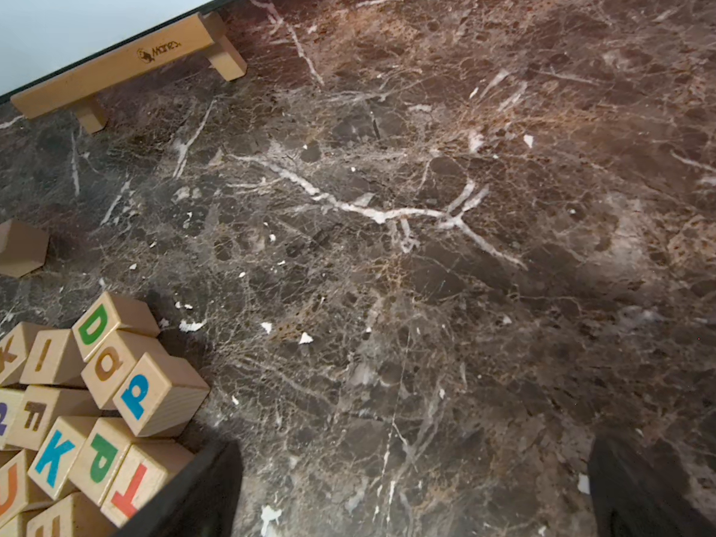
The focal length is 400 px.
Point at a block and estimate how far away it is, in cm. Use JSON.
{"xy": [160, 396], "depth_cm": 20.9}
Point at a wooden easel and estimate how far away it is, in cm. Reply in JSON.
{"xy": [196, 33], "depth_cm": 29.0}
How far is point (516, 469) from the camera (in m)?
0.172
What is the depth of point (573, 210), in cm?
20.7
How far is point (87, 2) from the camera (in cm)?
29.8
